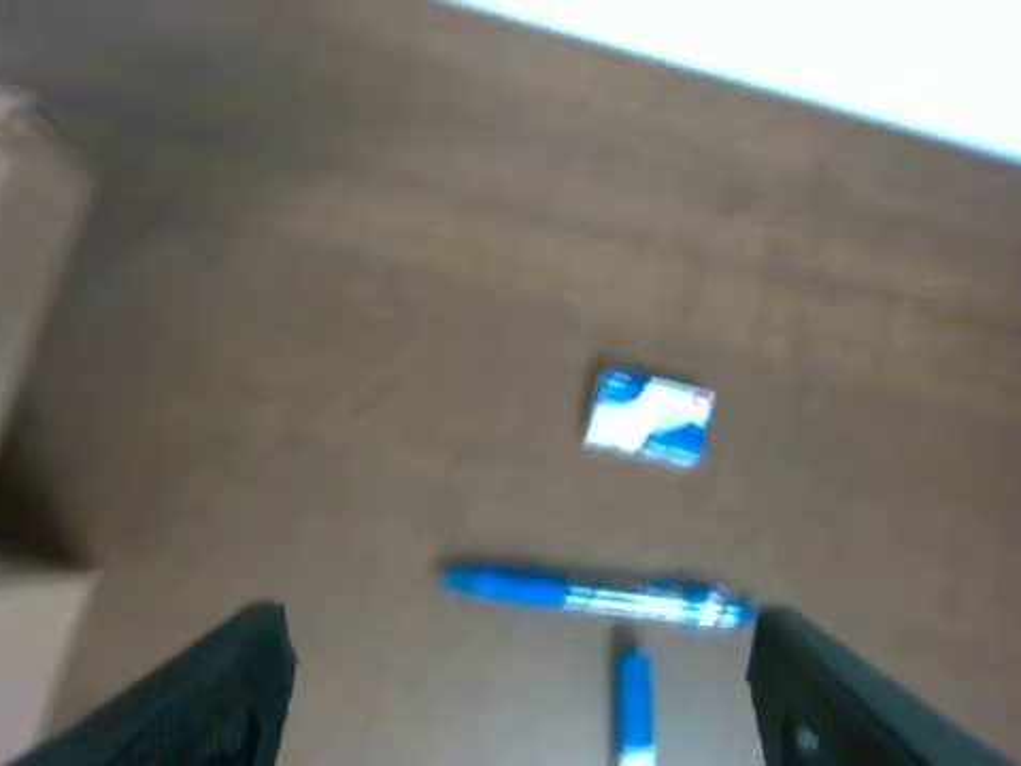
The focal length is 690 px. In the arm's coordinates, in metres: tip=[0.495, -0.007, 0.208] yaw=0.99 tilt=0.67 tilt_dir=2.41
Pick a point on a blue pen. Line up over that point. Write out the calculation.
Blue pen: at (594, 596)
Spot straight below the gripper: (466, 571)
Gap right in the picture ~ 0.057 m
Gap up in the picture ~ -0.010 m
Picture right, in the arm's axes = (cos(yaw), sin(yaw)) = (cos(0.99), sin(0.99)) = (0.549, 0.836)
Picture up, in the arm's axes = (-sin(yaw), cos(yaw)) = (-0.836, 0.549)
Move = gap right * picture right + gap up * picture up = 0.057 * (0.549, 0.836) + (-0.010) * (-0.836, 0.549) = (0.040, 0.042) m
Goal = tip + move = (0.495, -0.007) + (0.040, 0.042) = (0.535, 0.035) m
Length of the move = sqrt(0.040**2 + 0.042**2) = 0.058 m
Lined up to begin with (within 0.02 m)? 0.058 >= 0.02, so no
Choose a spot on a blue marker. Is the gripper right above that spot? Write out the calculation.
Blue marker: at (634, 703)
Spot straight below the gripper: (466, 571)
Gap right in the picture ~ 0.072 m
Gap up in the picture ~ -0.053 m
Picture right, in the arm's axes = (cos(yaw), sin(yaw)) = (cos(0.99), sin(0.99)) = (0.549, 0.836)
Picture up, in the arm's axes = (-sin(yaw), cos(yaw)) = (-0.836, 0.549)
Move = gap right * picture right + gap up * picture up = 0.072 * (0.549, 0.836) + (-0.053) * (-0.836, 0.549) = (0.084, 0.031) m
Goal = tip + move = (0.495, -0.007) + (0.084, 0.031) = (0.579, 0.024) m
Length of the move = sqrt(0.084**2 + 0.031**2) = 0.090 m
Lined up (within 0.02 m)? 0.090 >= 0.02, so no
